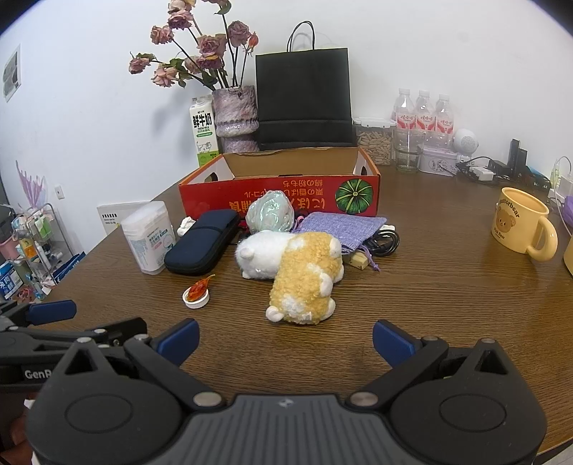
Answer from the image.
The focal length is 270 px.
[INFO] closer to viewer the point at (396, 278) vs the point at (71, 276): The point at (396, 278)
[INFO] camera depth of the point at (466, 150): 0.60 m
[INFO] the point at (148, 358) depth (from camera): 0.07 m
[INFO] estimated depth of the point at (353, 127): 0.63 m
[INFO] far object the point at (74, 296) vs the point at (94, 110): The point at (94, 110)
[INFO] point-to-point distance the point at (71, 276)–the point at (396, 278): 0.51 m
